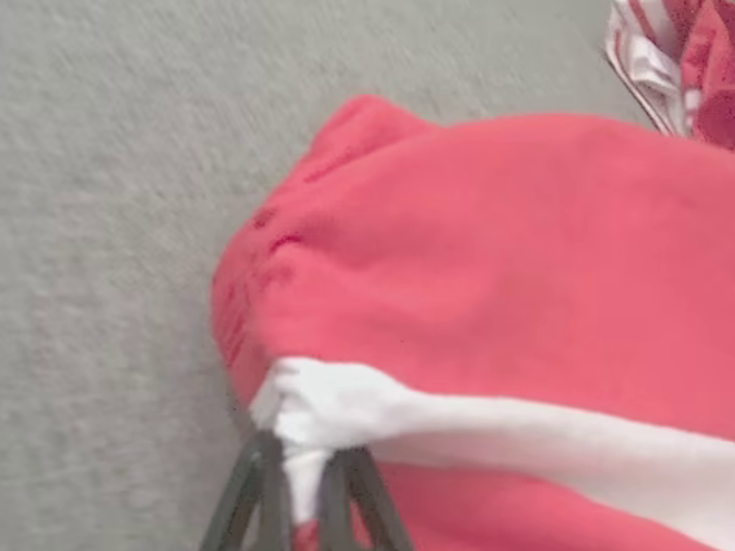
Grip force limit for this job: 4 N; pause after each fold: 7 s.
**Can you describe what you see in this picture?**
A dark gripper is holding the white band of a pinkish-red and white piece of fabric over a grey surface, with more red and white fabric in the top right corner.

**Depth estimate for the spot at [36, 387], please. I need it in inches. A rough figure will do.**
4 inches

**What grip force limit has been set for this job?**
The grip force limit is 4 N.

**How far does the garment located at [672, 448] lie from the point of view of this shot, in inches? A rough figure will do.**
5 inches

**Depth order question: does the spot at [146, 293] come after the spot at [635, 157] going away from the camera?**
no

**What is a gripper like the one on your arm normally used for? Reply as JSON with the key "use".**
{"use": "grasping and moving objects"}

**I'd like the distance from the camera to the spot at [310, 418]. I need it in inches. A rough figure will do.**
4 inches

